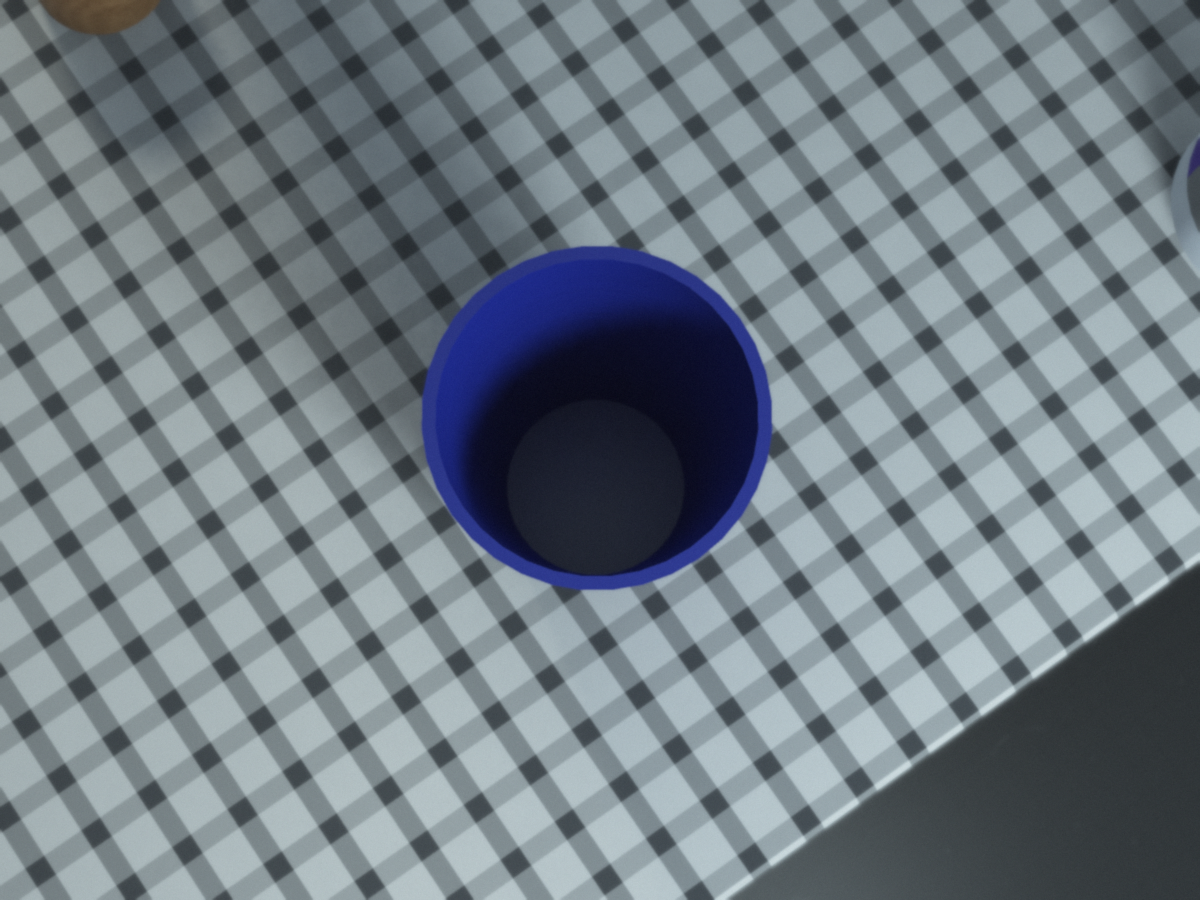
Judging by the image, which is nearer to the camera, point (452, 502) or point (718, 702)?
point (452, 502)

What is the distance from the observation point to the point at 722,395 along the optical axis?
0.455 m

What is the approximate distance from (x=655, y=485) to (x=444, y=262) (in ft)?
0.275

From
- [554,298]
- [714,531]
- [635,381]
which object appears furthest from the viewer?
[635,381]

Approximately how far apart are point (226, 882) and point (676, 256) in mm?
203

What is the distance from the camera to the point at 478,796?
510mm

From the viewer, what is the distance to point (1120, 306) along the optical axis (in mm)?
533

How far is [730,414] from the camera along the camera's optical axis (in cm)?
45.2

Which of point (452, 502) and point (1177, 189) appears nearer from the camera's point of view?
point (452, 502)

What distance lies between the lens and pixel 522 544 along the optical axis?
0.495 meters

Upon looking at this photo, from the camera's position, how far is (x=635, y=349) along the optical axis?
18.88 inches

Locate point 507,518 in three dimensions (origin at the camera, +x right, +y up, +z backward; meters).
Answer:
(-0.024, -0.018, -0.505)

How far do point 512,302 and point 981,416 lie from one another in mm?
153

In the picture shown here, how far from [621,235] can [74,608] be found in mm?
176

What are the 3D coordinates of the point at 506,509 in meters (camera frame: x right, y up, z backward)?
(-0.024, -0.015, -0.510)

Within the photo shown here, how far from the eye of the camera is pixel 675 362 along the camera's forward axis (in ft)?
1.550

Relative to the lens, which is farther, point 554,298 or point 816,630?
point 816,630

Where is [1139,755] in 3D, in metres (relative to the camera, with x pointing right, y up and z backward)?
(0.380, -0.215, -1.390)

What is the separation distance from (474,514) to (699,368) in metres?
0.068

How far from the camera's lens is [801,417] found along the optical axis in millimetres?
527

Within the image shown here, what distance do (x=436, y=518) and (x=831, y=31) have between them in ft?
0.568

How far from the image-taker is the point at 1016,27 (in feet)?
1.793

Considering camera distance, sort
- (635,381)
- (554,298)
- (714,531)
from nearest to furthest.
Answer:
(714,531) < (554,298) < (635,381)
